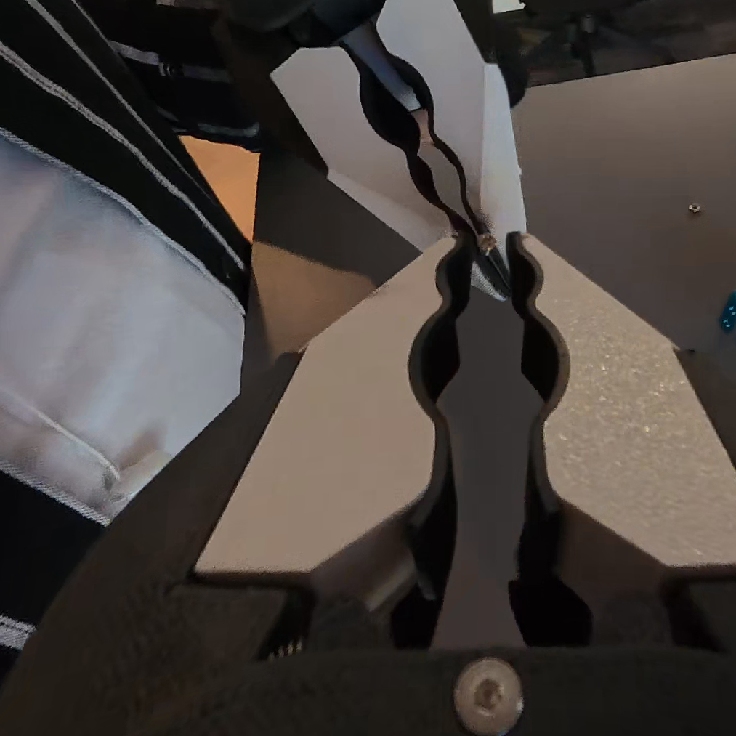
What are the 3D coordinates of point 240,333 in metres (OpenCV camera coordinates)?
(-0.058, -0.021, 0.309)

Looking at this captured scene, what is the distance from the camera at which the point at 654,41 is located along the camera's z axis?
1977 mm

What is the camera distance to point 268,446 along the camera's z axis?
0.283 feet

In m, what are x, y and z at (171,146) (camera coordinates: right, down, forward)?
(-0.092, -0.111, 0.301)

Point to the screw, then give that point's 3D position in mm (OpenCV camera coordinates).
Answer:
[487,239], at (33, -36, 155)

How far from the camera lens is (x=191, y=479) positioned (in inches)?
3.31

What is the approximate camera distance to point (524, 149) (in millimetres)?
331

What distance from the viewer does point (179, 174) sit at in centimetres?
29.2

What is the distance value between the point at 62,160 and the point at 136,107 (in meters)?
0.07

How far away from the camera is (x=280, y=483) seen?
0.265 feet

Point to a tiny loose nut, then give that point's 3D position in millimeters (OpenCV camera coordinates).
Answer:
[693, 208], at (174, -86, 276)

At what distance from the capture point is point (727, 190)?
0.28 m

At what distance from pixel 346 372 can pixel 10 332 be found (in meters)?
0.15

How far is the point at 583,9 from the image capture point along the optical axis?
1.49 metres
